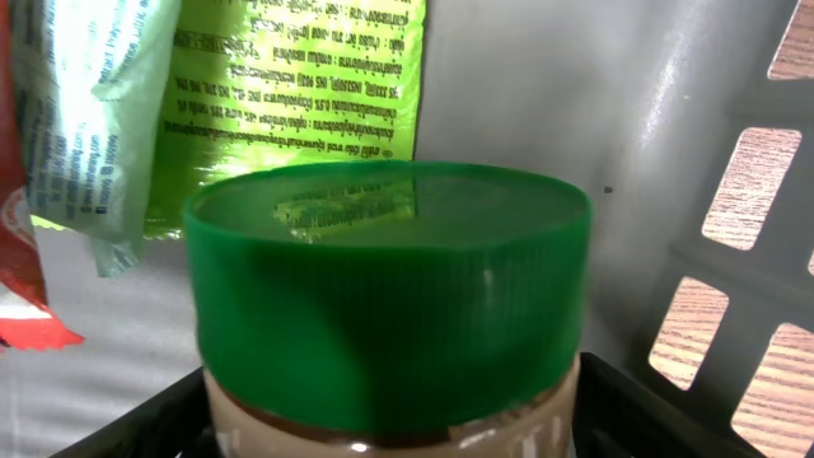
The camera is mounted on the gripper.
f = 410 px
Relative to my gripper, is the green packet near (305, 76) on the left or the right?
left

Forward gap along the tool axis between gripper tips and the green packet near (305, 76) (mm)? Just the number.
24

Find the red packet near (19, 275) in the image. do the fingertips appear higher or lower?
Lower.

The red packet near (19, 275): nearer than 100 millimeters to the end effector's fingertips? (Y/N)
Y.

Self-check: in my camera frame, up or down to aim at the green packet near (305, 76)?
up

